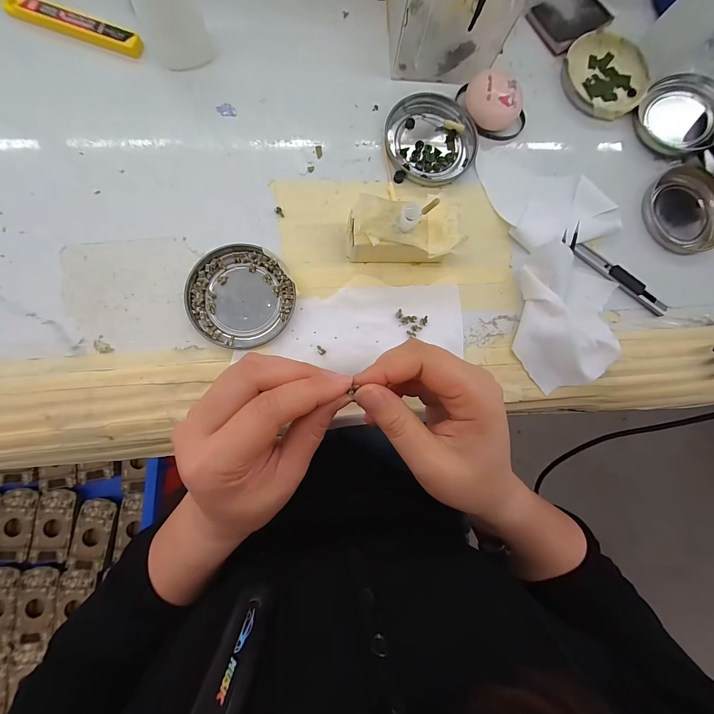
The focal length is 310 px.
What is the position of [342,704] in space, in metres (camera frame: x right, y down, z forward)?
(-0.007, 0.157, 0.141)

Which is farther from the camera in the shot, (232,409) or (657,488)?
(657,488)

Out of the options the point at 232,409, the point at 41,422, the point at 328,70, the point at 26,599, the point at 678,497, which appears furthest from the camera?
the point at 678,497

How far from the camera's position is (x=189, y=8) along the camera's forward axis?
0.757 ft

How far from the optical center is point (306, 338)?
0.25 metres

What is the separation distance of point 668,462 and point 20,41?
1.82m

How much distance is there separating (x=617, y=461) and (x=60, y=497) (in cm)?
174.9

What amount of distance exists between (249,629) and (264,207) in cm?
27.9

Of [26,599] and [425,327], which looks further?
[26,599]

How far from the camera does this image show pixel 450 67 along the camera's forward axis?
274mm

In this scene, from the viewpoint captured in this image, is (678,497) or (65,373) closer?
(65,373)

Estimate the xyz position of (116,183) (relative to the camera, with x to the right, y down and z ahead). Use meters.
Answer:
(-0.190, -0.137, 0.246)

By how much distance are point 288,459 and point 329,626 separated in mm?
97

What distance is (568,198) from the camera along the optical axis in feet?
0.91

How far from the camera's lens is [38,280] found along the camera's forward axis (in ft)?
0.77

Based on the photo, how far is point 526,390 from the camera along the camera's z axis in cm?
26.1

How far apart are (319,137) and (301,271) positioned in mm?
120

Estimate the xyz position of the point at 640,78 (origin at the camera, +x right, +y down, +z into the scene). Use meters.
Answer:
(0.264, -0.260, 0.291)

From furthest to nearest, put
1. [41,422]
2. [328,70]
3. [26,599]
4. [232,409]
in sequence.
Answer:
1. [26,599]
2. [328,70]
3. [41,422]
4. [232,409]

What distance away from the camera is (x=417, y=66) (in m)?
0.27

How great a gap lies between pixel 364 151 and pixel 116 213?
20.6cm

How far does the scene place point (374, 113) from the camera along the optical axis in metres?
0.27

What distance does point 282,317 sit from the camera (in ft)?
0.80
